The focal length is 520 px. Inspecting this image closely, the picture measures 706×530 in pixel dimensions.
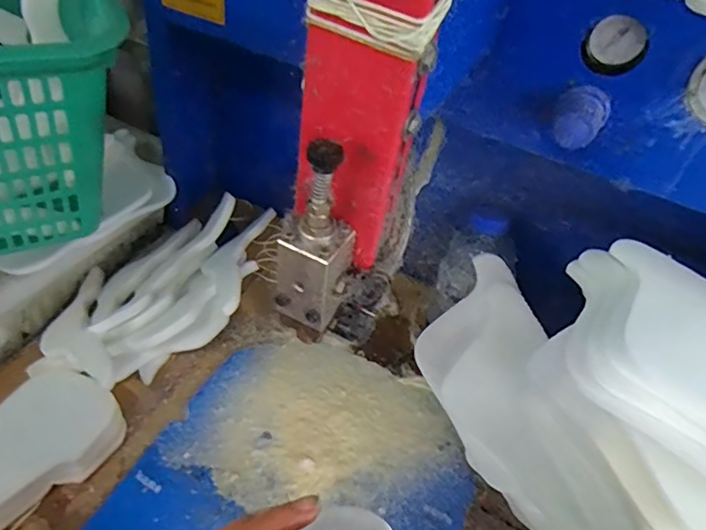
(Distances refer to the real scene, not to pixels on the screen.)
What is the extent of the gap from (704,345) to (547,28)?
10.71 inches

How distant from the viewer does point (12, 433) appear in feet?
1.546

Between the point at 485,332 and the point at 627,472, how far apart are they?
7.32 inches

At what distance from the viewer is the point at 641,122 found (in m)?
0.386

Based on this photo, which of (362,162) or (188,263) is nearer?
(362,162)

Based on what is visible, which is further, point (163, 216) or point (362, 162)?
point (163, 216)

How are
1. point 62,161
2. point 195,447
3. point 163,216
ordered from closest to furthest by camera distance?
point 62,161 < point 195,447 < point 163,216

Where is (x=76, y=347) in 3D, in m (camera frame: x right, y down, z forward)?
(-0.294, 0.087, 0.542)

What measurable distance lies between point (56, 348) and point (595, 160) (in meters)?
0.547

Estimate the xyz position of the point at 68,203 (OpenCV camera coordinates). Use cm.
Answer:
(-27.3, -5.9, 48.3)

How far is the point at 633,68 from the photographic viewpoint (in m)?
0.372

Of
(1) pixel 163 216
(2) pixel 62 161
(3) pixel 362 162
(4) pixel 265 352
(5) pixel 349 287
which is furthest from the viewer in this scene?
(1) pixel 163 216

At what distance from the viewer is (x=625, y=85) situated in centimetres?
37.8

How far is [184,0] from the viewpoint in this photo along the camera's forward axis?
1.660 ft

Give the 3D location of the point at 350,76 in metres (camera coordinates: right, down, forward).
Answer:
(-0.002, -0.092, 0.251)

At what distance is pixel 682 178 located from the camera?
40.1 centimetres

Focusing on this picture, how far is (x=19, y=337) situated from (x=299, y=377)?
354 millimetres

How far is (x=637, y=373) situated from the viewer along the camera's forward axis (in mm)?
419

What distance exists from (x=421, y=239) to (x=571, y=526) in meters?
0.345

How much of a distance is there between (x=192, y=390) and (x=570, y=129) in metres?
0.447

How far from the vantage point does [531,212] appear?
1.977 ft

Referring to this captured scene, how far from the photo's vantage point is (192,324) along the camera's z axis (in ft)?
1.872
